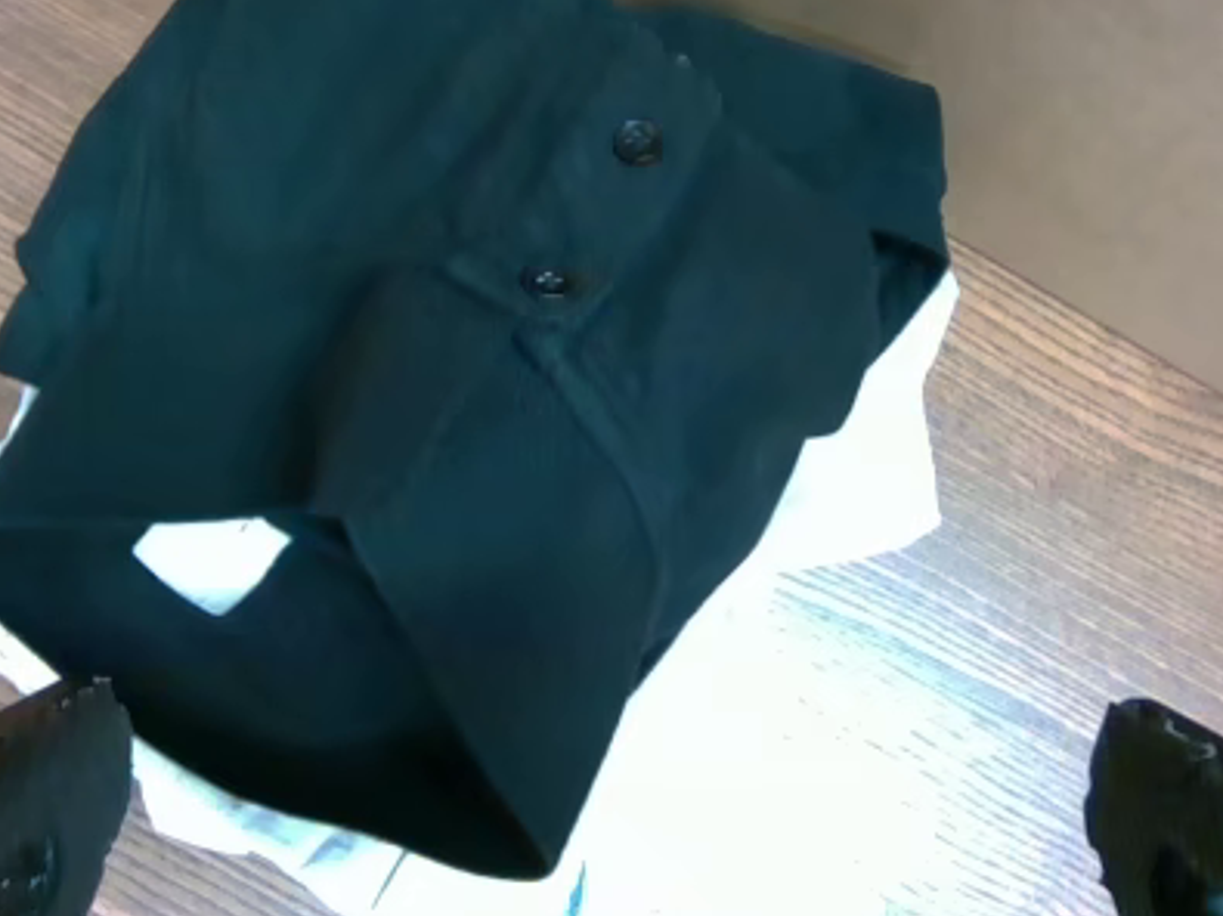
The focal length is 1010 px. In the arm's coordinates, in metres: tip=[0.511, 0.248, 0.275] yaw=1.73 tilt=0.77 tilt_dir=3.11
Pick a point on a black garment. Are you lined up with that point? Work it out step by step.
Black garment: pixel (484, 239)
Where the gripper would land if lowered vertically: (501, 706)
Offset right in the image ~ -0.008 m
Offset up in the image ~ 0.099 m
Image right, in the arm's axes = (cos(yaw), sin(yaw)) = (cos(1.73), sin(1.73)) = (-0.159, 0.987)
Image up, in the arm's axes = (-sin(yaw), cos(yaw)) = (-0.987, -0.159)
Move = offset right * image right + offset up * image up = -0.008 * (-0.159, 0.987) + 0.099 * (-0.987, -0.159) = (-0.096, -0.024) m
New position = tip + move = (0.511, 0.248) + (-0.096, -0.024) = (0.415, 0.224) m
Length of the move = sqrt((-0.096)**2 + (-0.024)**2) = 0.099 m
Lined up (within 0.02 m)? 0.099 >= 0.02, so no
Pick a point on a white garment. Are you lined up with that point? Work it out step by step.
White garment: pixel (856, 505)
Where the gripper would land if lowered vertically: (501, 706)
Offset right in the image ~ 0.120 m
Offset up in the image ~ 0.062 m
Image right, in the arm's axes = (cos(yaw), sin(yaw)) = (cos(1.73), sin(1.73)) = (-0.159, 0.987)
Image up, in the arm's axes = (-sin(yaw), cos(yaw)) = (-0.987, -0.159)
Move = offset right * image right + offset up * image up = 0.120 * (-0.159, 0.987) + 0.062 * (-0.987, -0.159) = (-0.080, 0.109) m
New position = tip + move = (0.511, 0.248) + (-0.080, 0.109) = (0.431, 0.357) m
Length of the move = sqrt((-0.080)**2 + 0.109**2) = 0.135 m
Lined up (within 0.02 m)? 0.135 >= 0.02, so no
